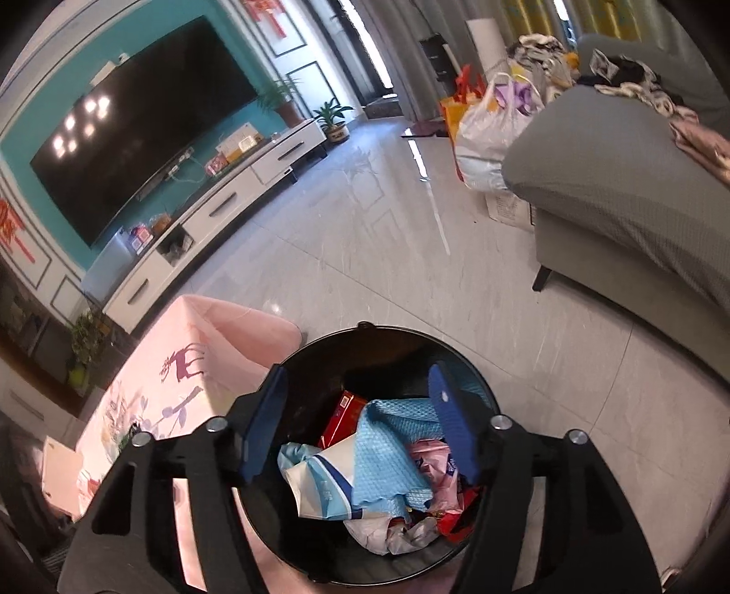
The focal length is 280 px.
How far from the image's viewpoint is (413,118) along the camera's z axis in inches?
70.34

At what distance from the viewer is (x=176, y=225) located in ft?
4.918

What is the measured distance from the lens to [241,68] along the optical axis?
56.86 inches

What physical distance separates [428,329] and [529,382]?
11.71 inches

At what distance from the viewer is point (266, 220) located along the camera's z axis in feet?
5.432

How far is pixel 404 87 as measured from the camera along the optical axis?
1583 mm

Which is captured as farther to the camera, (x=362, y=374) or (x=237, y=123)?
(x=237, y=123)

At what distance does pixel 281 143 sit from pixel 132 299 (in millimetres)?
1498

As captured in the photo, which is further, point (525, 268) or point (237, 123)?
point (237, 123)

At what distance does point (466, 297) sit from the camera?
73.0 cm

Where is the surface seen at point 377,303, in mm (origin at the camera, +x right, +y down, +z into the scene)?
(47, 21, 852)

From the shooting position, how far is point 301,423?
0.288 meters

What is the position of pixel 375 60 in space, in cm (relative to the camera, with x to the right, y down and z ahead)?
(12.5, -214.9, 188.7)

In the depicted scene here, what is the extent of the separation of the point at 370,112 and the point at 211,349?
256.5 centimetres

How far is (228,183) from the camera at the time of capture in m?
1.605

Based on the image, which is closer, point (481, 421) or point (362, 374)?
point (481, 421)

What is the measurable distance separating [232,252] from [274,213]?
14.33 inches
